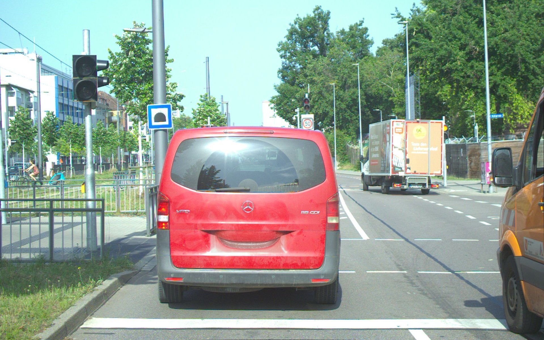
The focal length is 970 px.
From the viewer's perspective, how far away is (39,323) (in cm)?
844

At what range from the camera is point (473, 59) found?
233ft

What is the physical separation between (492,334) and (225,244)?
8.30ft

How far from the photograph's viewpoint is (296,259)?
9.08 meters

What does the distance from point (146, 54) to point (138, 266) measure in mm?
22294

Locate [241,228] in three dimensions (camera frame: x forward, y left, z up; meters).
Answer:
(9.08, 0.26, -0.58)

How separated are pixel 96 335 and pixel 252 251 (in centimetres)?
176

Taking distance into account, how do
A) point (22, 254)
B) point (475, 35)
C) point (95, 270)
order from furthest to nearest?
point (475, 35) > point (22, 254) > point (95, 270)

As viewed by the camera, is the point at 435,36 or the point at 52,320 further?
the point at 435,36

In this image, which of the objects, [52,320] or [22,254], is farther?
[22,254]

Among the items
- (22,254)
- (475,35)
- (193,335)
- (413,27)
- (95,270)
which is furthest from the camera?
(413,27)

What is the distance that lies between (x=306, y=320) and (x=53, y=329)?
8.18 feet

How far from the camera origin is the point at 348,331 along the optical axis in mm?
8738

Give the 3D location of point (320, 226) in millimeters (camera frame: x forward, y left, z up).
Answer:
(9087, -469, -561)

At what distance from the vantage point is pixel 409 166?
1523 inches

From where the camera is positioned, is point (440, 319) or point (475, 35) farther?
point (475, 35)

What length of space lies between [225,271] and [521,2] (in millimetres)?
67388

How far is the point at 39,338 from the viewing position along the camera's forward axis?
768cm

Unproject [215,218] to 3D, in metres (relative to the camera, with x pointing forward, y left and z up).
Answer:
(9.05, 0.51, -0.48)

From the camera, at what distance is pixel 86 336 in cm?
840

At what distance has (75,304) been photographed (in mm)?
9407

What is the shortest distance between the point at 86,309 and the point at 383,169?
108 feet

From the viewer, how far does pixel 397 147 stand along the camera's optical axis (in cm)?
3890
